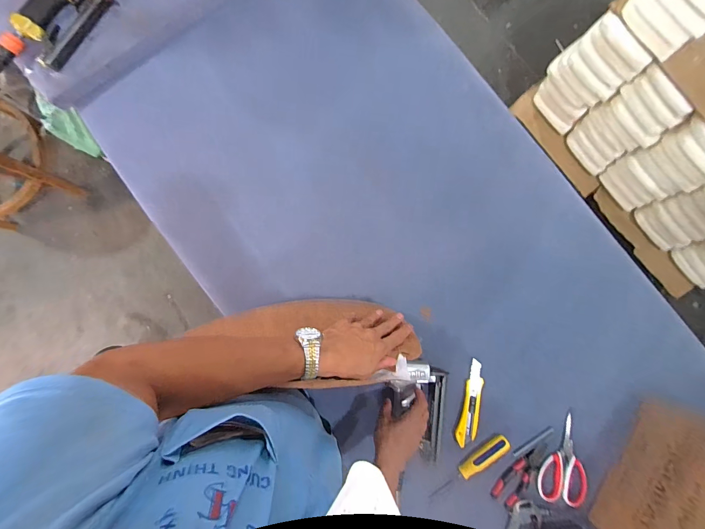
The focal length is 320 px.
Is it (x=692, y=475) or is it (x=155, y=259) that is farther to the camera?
(x=155, y=259)

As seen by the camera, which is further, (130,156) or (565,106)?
(565,106)

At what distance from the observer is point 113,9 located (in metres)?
0.625

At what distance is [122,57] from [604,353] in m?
1.208

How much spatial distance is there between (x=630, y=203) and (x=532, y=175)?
37.99 inches

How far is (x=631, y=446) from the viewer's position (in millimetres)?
630

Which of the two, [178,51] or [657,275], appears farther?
[657,275]

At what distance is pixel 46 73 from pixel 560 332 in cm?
118.4

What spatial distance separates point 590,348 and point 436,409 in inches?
15.62

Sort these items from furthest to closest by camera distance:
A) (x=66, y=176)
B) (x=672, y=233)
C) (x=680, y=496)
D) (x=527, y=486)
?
(x=66, y=176), (x=672, y=233), (x=527, y=486), (x=680, y=496)

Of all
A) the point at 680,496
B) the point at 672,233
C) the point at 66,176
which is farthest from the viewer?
the point at 66,176

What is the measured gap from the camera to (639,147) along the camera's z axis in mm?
1188

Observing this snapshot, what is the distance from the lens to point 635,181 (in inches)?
49.98

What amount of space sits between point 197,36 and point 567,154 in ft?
4.730

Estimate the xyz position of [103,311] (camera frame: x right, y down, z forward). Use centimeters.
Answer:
(-105.6, 19.9, 136.2)

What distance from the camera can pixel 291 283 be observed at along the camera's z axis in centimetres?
67.2

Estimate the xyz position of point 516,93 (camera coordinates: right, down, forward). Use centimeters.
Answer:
(79.8, -83.1, 156.9)

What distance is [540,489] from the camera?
64.2 centimetres

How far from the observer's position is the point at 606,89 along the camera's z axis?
116.8cm

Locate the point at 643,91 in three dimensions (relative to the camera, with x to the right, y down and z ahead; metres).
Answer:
(0.969, -0.576, 1.073)

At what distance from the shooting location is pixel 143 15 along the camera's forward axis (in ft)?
2.096

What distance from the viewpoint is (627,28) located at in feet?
3.408

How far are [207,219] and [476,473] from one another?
73.9 centimetres
